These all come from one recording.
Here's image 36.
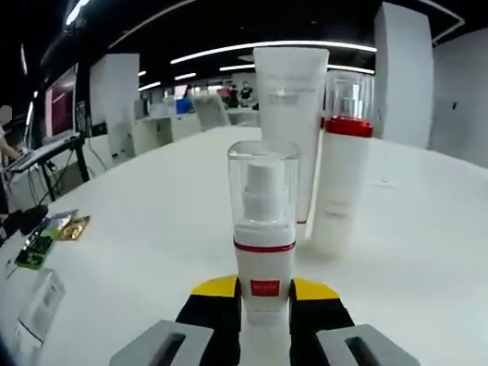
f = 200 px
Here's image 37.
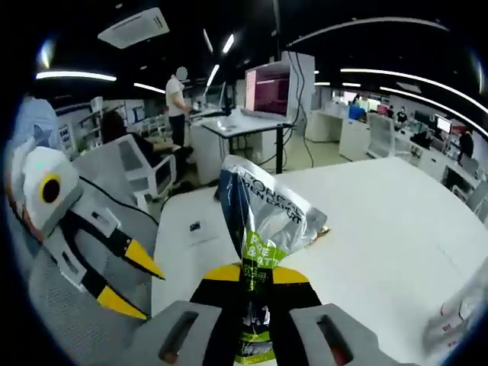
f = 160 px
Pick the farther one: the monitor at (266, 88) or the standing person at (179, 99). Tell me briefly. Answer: The standing person lies farther out.
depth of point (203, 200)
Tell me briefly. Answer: Roughly 373 mm from the viewpoint.
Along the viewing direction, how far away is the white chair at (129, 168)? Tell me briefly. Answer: It's about 892 mm away.
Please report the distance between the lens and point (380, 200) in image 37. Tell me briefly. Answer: It's 339 mm away.
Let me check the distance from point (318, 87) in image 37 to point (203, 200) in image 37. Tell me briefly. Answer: It's about 5349 mm.
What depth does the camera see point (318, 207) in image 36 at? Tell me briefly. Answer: Maybe 155 mm.
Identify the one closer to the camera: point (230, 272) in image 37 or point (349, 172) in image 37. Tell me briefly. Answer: Looks like point (230, 272) in image 37.
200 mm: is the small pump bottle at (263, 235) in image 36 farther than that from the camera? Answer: no
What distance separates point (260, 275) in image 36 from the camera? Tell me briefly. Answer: Its depth is about 87 mm.
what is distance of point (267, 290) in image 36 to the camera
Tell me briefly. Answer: 89 mm or so.
